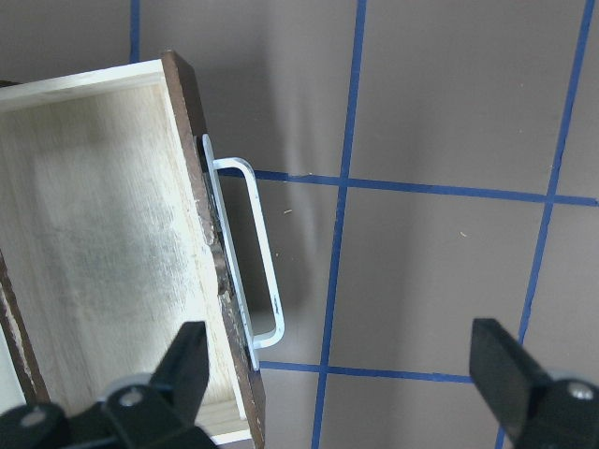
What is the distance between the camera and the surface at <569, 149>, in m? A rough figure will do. Looks like 0.49 m.
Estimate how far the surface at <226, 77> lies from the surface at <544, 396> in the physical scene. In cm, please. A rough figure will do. Somewhere around 44 cm.
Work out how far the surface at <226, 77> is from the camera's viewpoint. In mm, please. It's about 472 mm away.
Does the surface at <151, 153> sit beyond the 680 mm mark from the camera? Nope.
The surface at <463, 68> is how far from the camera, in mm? 470 mm, roughly.
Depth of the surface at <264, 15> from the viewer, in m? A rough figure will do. 0.46 m from the camera.
